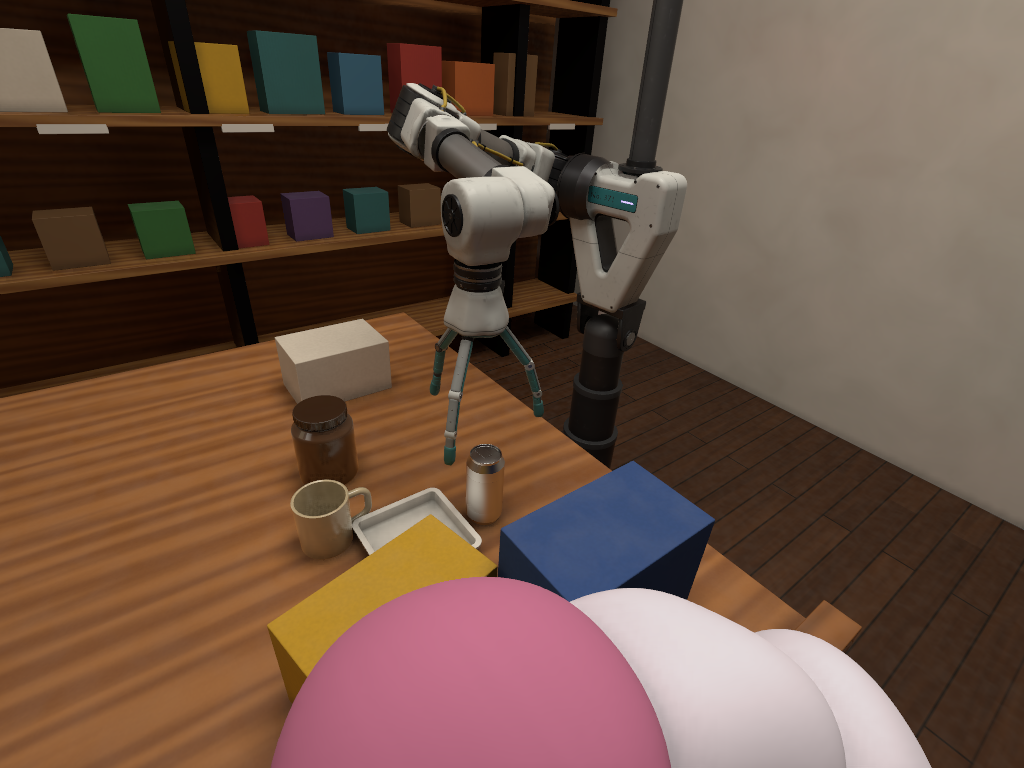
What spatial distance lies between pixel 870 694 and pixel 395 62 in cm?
262.1

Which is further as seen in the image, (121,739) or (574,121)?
(574,121)

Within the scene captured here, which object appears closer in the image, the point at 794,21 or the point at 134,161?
the point at 134,161

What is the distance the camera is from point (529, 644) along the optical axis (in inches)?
6.18

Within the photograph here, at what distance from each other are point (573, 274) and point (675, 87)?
1.200 meters

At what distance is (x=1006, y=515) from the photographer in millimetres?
2293

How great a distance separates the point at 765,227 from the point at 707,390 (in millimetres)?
961

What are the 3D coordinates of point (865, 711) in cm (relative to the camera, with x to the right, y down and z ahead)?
(15.9, 14.7, 23.4)

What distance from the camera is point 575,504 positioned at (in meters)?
0.620

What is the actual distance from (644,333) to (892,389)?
152.2 centimetres

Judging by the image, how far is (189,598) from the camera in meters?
0.707

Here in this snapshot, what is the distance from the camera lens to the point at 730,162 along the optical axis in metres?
2.858

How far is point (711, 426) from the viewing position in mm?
2807

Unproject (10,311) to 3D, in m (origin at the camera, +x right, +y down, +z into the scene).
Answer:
(-2.051, -0.297, 2.129)

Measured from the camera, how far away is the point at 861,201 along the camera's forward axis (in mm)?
2413

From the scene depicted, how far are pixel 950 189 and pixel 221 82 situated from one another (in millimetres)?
2892

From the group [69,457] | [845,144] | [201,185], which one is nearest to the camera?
[69,457]

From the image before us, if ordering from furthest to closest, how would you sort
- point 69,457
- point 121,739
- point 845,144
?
point 845,144 > point 69,457 > point 121,739

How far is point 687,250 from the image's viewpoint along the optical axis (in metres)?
3.223

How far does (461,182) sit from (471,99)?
2.226m

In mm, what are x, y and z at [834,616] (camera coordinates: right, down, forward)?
(422, 304, 681)

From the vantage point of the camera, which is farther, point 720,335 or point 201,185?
point 720,335

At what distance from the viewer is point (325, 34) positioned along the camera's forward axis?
2357mm
